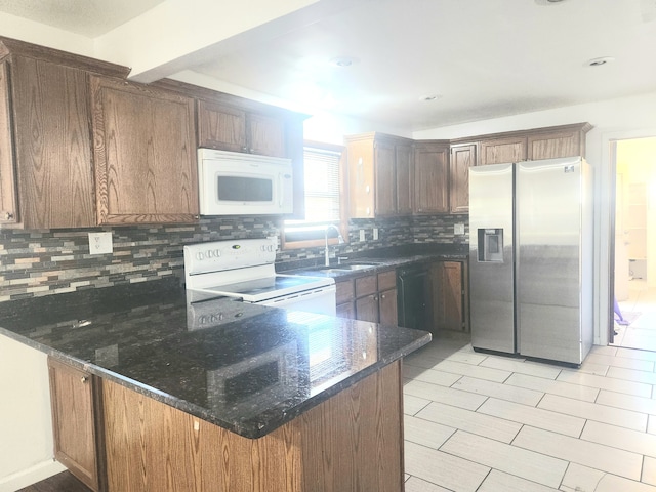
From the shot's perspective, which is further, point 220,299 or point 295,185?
point 295,185

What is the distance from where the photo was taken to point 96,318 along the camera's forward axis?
6.74 feet

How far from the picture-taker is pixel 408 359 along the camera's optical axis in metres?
4.13

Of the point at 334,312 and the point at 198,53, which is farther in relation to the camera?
the point at 334,312

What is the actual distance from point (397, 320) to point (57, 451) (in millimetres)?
2732

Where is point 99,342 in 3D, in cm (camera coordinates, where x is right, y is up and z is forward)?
(-84, -36, 163)

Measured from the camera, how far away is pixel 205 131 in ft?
8.91

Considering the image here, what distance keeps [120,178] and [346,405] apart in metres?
1.71

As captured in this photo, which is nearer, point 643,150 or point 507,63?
point 507,63

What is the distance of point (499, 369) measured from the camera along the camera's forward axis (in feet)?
12.5

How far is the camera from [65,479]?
2.33 metres

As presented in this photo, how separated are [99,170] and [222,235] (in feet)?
3.50

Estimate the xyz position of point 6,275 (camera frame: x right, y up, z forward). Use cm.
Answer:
(-156, -14, 216)

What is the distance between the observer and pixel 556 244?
3.76 metres

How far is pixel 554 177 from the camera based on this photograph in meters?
3.73

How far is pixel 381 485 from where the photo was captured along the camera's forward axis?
1559 mm

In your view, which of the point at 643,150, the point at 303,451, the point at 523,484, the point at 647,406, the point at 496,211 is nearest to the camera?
the point at 303,451

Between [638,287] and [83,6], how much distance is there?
27.8 feet

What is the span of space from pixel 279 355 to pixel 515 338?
324 centimetres

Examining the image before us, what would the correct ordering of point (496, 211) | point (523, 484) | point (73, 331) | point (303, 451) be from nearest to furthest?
point (303, 451) → point (73, 331) → point (523, 484) → point (496, 211)

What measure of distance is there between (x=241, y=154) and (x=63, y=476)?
207cm

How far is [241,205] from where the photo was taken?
9.44ft

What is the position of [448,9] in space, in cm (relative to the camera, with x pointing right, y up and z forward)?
(60, 119, 222)
